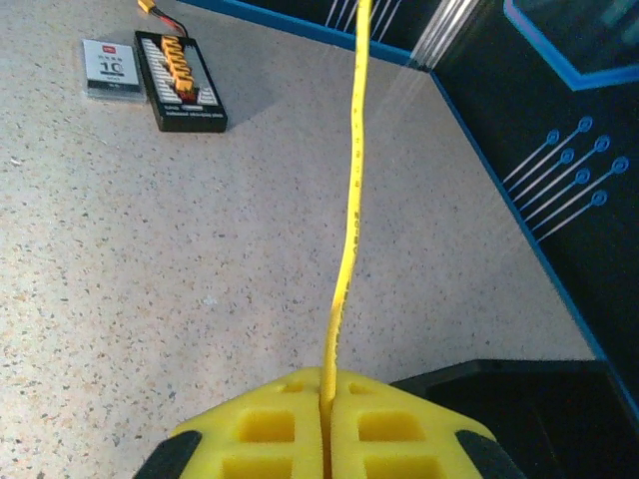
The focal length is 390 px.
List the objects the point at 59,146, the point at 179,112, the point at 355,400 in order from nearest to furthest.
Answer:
the point at 355,400 < the point at 59,146 < the point at 179,112

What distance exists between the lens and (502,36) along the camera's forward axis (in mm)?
621

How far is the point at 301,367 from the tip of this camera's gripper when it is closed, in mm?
213

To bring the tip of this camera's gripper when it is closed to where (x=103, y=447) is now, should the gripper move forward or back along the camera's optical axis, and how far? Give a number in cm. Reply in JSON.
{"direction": "forward", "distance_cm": 13.0}

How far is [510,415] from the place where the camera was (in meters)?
0.342

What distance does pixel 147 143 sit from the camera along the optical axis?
1.202 ft

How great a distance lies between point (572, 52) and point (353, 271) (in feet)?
1.452

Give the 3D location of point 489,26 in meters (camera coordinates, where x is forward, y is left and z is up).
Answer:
(0.644, -0.281, 0.362)

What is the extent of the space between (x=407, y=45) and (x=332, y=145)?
1.338 feet

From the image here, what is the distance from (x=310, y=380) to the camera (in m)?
0.083

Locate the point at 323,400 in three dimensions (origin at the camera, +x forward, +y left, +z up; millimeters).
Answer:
(73, -1, -30)

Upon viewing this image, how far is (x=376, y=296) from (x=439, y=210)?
0.176 metres

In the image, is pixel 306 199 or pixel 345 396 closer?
pixel 345 396

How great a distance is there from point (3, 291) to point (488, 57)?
0.711 m

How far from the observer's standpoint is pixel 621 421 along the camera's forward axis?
293 millimetres

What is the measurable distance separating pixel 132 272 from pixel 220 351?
0.088m

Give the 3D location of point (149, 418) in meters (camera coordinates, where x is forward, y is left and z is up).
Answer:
(0.240, 0.106, -0.109)

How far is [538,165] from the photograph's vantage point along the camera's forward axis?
0.555 meters

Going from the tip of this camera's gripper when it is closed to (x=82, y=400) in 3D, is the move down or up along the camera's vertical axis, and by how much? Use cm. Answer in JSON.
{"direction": "down", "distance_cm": 6.0}

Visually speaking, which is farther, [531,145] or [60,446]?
[531,145]

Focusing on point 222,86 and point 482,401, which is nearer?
point 482,401

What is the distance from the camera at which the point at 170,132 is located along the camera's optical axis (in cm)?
38.5

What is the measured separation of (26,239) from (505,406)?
407 millimetres

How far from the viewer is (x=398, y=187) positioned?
0.478 metres

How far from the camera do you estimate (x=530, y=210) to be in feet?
1.845

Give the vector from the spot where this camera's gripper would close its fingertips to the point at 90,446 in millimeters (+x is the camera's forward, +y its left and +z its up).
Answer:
(128, 133, -82)

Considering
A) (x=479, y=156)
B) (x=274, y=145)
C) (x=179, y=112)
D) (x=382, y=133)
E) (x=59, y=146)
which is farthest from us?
(x=479, y=156)
